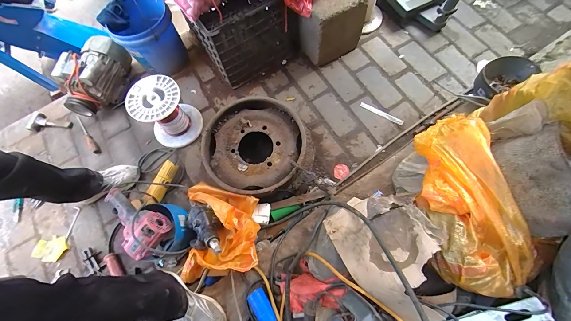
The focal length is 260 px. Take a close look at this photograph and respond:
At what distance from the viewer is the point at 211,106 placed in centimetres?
127.0

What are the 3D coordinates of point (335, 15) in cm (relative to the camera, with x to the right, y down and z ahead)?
(20.1, -58.6, 104.6)

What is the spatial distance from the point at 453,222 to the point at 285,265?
479 millimetres

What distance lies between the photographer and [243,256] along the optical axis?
0.813 metres

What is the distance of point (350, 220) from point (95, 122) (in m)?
1.296

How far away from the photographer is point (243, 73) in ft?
4.138

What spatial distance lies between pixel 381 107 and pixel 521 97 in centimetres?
51.5

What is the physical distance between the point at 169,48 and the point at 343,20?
2.790 ft

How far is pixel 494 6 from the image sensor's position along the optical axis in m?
1.307

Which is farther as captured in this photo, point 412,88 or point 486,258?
point 412,88

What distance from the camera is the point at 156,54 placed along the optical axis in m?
1.228

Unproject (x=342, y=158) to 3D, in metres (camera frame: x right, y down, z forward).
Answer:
(0.240, -0.008, 1.098)

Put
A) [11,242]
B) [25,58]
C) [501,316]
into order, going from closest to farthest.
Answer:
1. [501,316]
2. [11,242]
3. [25,58]

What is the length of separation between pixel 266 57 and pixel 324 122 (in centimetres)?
46.1

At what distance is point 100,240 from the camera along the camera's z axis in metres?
1.057

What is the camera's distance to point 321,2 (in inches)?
41.86

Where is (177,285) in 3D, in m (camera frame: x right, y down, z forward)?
(-0.304, 0.352, 0.727)

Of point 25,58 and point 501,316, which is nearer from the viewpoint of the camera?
point 501,316

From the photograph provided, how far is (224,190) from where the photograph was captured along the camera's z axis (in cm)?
95.3

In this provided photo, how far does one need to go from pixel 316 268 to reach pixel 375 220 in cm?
21.0

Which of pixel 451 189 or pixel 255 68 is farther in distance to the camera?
pixel 255 68

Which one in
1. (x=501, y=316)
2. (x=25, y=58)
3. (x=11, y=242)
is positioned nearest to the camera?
(x=501, y=316)

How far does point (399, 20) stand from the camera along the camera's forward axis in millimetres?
1324
